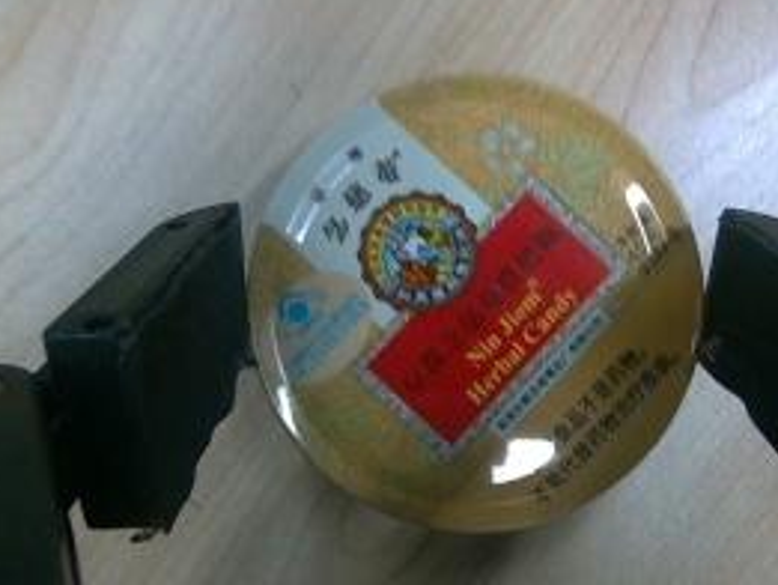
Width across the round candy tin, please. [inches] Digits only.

2.3

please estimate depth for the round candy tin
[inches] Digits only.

3.8

